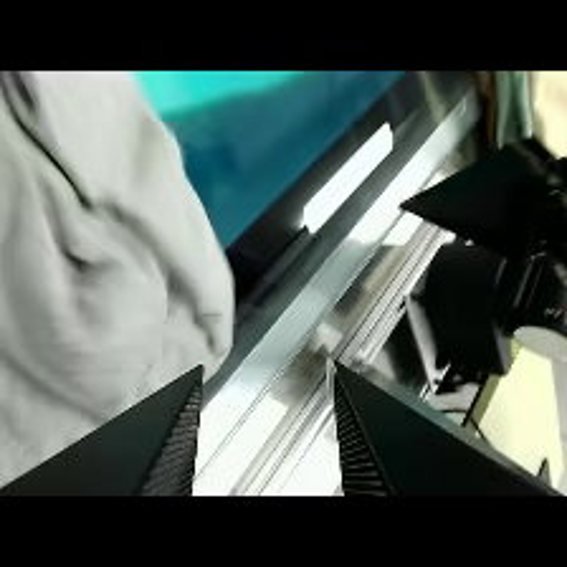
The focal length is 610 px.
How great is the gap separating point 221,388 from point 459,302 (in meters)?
0.280

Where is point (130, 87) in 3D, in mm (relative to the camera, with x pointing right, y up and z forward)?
(-80, 123, 364)

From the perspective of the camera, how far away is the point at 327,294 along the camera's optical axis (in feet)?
1.711

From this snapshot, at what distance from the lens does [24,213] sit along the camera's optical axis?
0.328 m

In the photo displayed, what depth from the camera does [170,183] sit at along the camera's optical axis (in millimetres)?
394

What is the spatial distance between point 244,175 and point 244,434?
19.6 cm

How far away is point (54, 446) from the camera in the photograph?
14.47 inches

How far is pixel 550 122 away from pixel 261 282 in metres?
0.440

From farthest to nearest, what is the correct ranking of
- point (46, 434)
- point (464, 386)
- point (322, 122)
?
point (464, 386) > point (322, 122) > point (46, 434)

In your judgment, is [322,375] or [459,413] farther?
[459,413]

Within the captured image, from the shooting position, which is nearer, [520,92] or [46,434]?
[46,434]

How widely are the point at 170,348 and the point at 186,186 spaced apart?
0.111 metres

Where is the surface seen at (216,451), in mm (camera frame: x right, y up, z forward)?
(-34, -115, 441)

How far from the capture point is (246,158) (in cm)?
46.0

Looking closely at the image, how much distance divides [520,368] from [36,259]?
702 mm

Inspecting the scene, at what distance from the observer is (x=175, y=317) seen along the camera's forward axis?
42.2 cm

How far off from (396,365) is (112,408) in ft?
1.032

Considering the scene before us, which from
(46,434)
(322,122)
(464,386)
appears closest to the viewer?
(46,434)

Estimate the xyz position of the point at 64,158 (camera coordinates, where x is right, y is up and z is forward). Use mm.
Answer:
(-112, 76, 340)

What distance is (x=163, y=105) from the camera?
1.287 ft

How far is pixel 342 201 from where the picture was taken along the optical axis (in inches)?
21.78

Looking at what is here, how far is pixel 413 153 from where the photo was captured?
24.22 inches

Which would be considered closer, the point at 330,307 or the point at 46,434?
the point at 46,434
